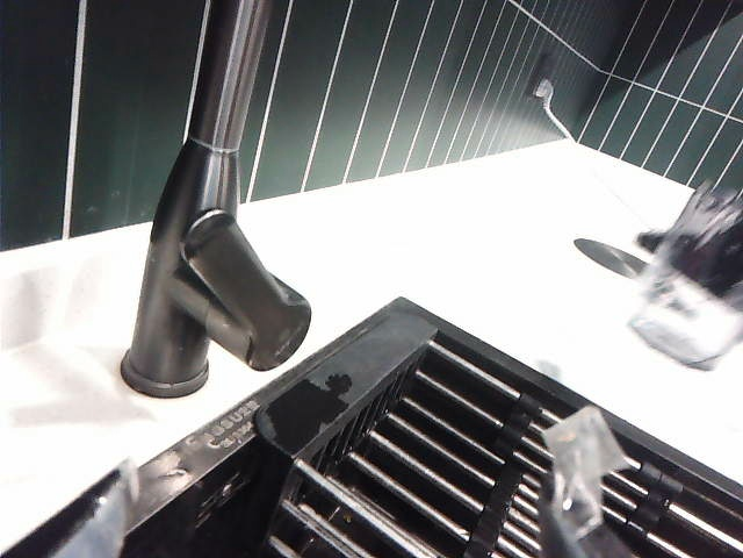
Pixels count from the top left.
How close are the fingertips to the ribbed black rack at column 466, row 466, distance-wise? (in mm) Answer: 353mm.
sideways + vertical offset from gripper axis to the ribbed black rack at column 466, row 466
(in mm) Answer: Right: 74mm; down: 255mm.
